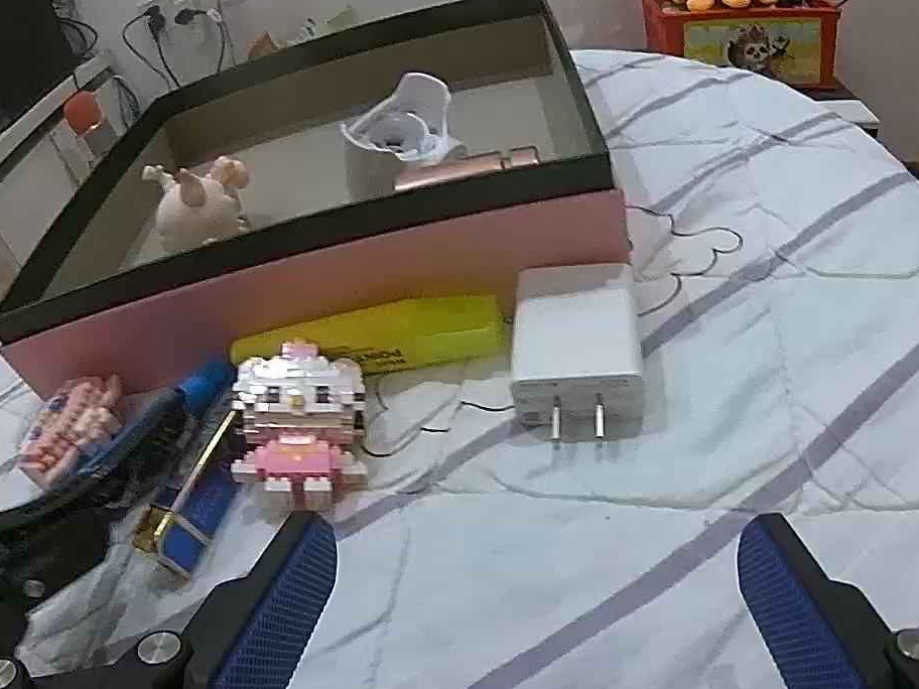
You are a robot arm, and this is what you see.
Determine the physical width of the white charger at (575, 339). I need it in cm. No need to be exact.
4 cm
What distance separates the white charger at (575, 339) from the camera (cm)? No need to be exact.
19 cm
